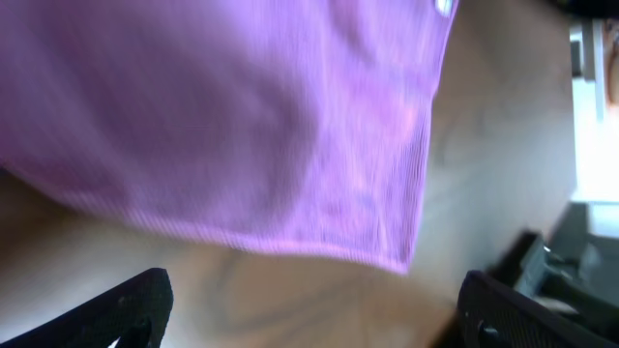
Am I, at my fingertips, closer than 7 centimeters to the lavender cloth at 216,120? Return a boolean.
false
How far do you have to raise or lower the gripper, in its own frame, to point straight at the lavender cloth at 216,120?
up 2.9 centimeters
